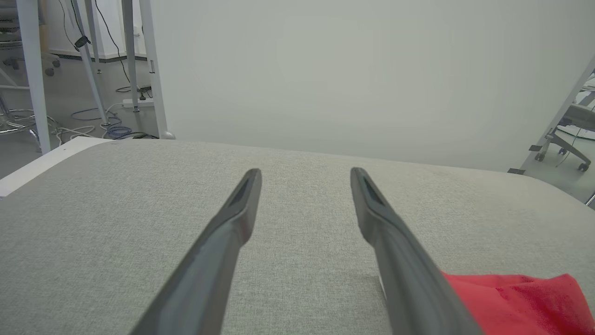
farther object (point [332, 77] | point [142, 298]): point [332, 77]
distance from camera to point [104, 59]: 239 cm
nearer to lens (point [409, 151] / point [49, 114]): point [409, 151]
point [178, 82] depth: 64 cm
camera-to-point [420, 59] distance: 58 cm
